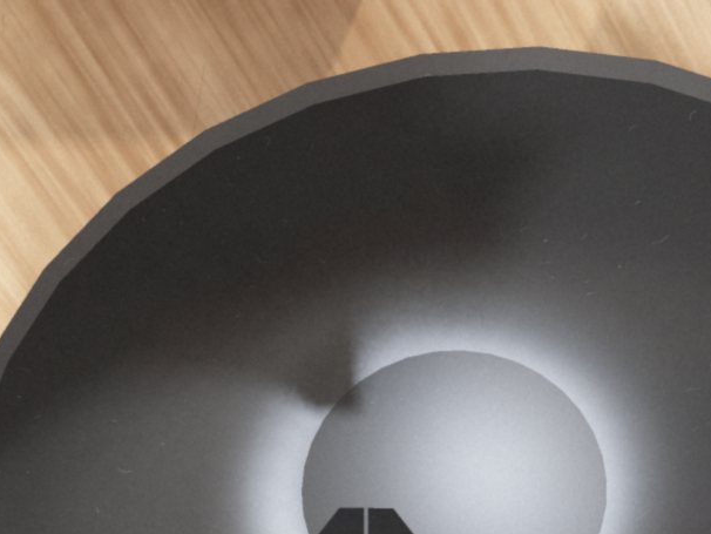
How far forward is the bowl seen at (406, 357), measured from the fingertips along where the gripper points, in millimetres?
Around 29 mm to go.
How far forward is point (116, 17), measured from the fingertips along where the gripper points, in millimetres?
Around 33 mm to go.
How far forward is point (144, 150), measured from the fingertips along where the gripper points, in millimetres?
Around 34 mm to go.
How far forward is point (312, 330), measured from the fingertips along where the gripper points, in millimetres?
Around 25 mm to go.
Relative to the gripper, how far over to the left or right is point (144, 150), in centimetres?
Approximately 5.2 cm left.
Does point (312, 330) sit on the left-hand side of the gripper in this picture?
Yep.
